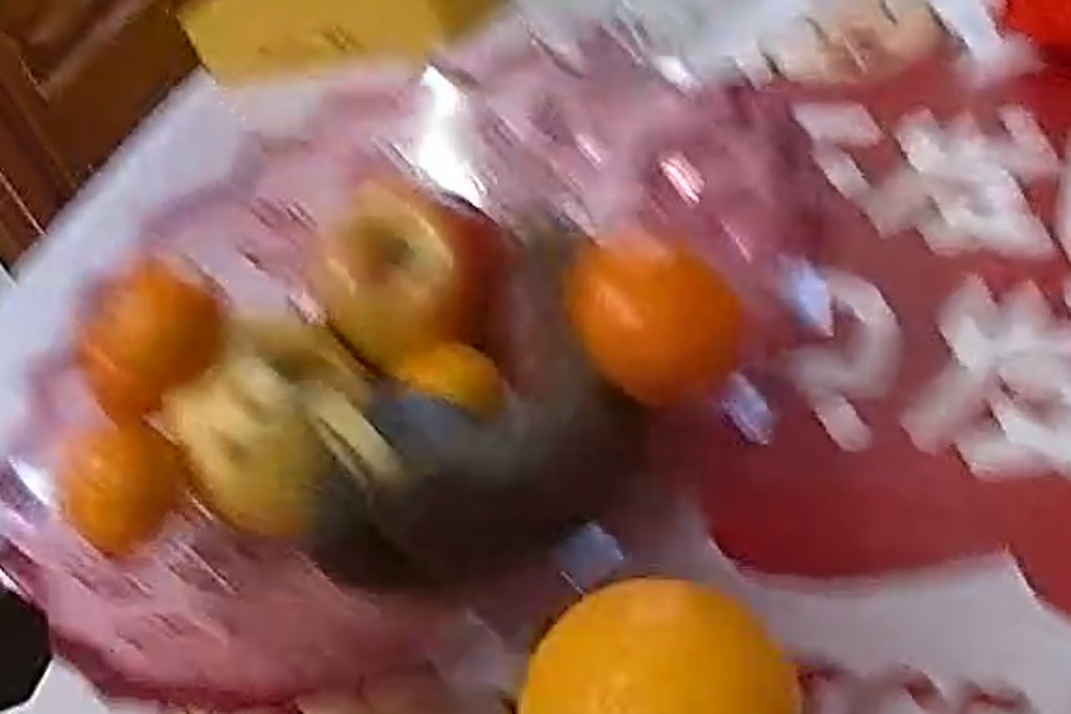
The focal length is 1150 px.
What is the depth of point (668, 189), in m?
0.370
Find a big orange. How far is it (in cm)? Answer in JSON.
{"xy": [662, 711], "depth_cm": 11.2}
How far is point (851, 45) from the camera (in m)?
0.470
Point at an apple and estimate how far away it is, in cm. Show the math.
Location: (402, 273)
Opposite edges: (323, 240), (485, 317)
Span in the image = √((485 − 323)² + (317 − 240)²) = 179 px
Actual span ≈ 6.0 cm
Distance from the camera = focal length × actual span ÷ span in the image = 1150 × 6.0 ÷ 179 = 38.5 cm
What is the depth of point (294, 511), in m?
0.331
